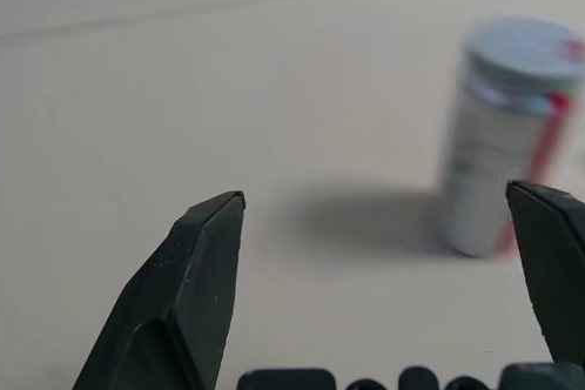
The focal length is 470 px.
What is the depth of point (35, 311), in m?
0.210
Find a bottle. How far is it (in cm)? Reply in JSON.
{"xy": [513, 138], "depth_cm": 18.6}
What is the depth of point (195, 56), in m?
0.371
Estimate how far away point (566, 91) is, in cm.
17.2
